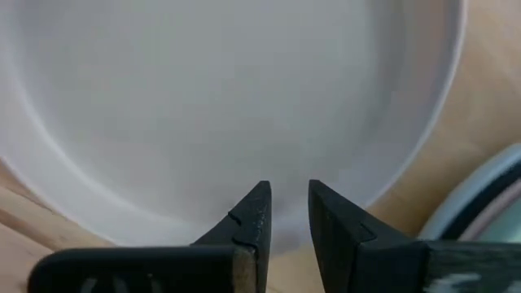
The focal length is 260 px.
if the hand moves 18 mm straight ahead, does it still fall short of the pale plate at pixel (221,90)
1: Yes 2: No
1

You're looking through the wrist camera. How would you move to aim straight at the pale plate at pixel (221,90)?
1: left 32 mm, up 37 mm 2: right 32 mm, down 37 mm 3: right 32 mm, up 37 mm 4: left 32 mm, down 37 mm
1

